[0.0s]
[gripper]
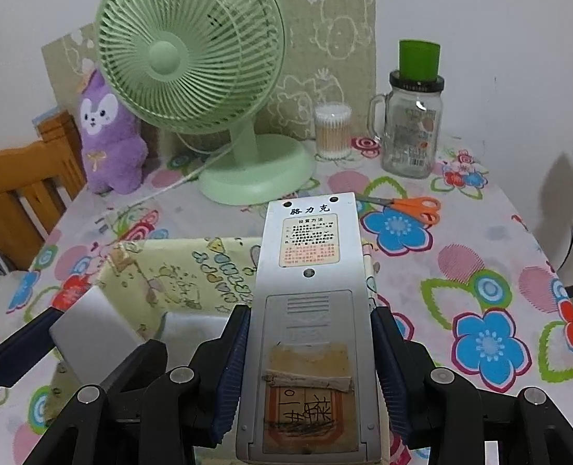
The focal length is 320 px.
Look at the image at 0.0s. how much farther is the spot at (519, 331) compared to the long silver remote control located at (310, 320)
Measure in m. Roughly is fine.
about 0.12 m
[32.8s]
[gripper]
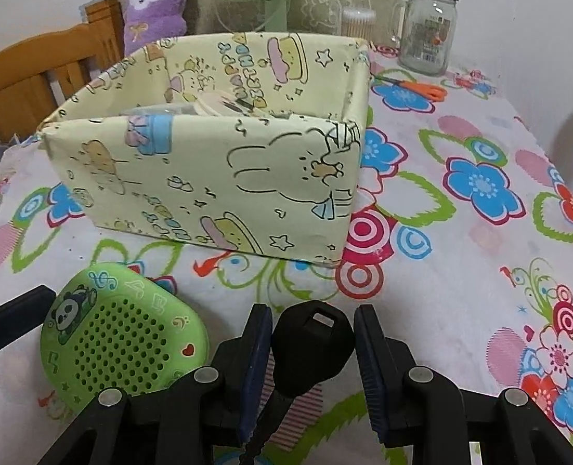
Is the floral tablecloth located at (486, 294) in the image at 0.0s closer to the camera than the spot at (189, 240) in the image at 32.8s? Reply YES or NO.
NO
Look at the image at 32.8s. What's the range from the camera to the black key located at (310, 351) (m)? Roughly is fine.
about 0.11 m
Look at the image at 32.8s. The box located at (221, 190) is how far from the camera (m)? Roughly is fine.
about 0.16 m
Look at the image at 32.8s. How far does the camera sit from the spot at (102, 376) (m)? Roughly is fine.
about 0.11 m
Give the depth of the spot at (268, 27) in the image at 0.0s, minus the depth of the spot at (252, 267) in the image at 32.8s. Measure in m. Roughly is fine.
0.05 m
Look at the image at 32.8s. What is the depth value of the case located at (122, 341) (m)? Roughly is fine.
about 0.12 m
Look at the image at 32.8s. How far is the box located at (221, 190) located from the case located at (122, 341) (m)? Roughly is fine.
about 0.09 m
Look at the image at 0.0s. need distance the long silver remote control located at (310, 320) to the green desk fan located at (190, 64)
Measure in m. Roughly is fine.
about 0.26 m
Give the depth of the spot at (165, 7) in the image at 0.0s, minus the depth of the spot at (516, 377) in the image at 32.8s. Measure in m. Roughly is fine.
0.09 m
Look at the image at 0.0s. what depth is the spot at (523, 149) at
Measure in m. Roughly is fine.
about 0.52 m
